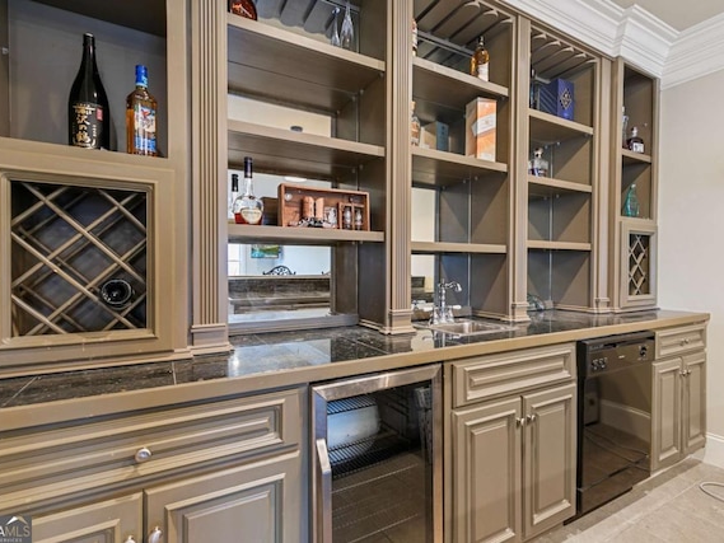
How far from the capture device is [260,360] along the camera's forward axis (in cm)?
113

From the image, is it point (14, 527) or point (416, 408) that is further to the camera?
point (416, 408)

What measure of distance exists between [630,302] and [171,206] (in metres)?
2.68

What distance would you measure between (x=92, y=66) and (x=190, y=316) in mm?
875

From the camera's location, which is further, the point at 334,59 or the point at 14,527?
the point at 334,59

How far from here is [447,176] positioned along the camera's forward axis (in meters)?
2.04

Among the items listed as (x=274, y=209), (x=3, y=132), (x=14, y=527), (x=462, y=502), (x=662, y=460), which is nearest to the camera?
(x=14, y=527)

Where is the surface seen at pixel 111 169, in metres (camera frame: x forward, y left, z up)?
(1.03, 0.72, 0.29)

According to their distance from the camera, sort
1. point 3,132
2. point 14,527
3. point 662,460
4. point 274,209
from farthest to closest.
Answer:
point 662,460 → point 274,209 → point 3,132 → point 14,527

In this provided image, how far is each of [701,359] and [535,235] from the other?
4.00ft

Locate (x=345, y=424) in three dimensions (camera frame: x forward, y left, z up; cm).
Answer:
(119, 6, -51)

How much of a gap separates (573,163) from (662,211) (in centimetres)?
82

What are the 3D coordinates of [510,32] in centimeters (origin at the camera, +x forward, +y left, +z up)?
(187, -77, 124)

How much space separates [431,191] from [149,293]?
168cm

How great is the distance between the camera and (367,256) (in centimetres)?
170

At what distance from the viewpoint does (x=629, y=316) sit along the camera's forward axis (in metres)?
2.16

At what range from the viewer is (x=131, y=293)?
112cm

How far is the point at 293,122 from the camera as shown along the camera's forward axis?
174cm

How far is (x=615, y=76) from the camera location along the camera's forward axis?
7.38 ft

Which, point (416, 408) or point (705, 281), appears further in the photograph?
point (705, 281)

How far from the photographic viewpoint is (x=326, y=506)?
1057mm

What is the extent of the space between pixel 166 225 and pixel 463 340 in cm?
115

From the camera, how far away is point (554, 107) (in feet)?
7.31
